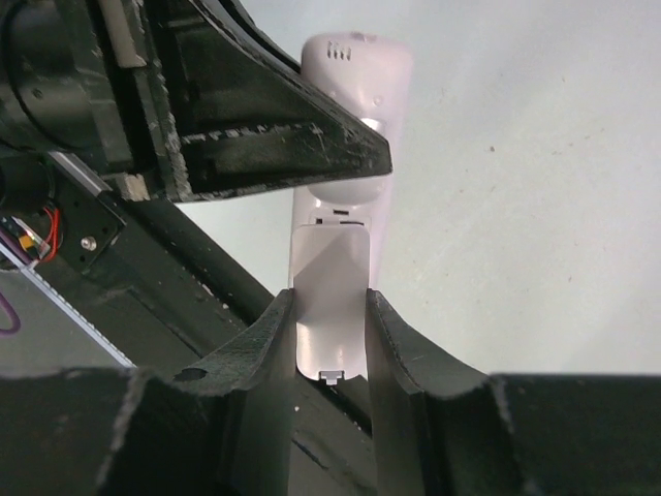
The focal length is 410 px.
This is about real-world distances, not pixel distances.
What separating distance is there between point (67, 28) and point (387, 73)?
113 mm

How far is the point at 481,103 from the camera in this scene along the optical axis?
37.2cm

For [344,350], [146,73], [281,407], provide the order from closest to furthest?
[281,407], [146,73], [344,350]

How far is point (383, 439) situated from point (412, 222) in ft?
1.050

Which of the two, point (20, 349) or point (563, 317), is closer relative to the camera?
point (563, 317)

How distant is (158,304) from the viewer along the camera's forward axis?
0.420 metres

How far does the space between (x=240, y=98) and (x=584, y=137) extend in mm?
344

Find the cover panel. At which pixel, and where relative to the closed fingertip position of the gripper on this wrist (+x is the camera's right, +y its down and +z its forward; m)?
(331, 279), offset (0.000, -0.006, 0.001)

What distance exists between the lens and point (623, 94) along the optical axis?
36.0cm

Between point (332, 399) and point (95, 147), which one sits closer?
point (95, 147)

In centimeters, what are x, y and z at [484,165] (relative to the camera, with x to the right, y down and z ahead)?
(14.1, -8.0, 37.9)

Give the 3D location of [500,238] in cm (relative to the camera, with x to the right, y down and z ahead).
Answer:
(15.8, -1.2, 38.5)

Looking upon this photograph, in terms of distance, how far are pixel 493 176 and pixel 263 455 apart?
0.364 meters

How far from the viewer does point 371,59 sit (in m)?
0.157

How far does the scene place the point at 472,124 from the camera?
0.375 m

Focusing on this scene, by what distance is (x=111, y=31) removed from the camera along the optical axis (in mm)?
138

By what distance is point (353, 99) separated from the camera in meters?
0.159

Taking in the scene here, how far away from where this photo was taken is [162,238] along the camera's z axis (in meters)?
0.417
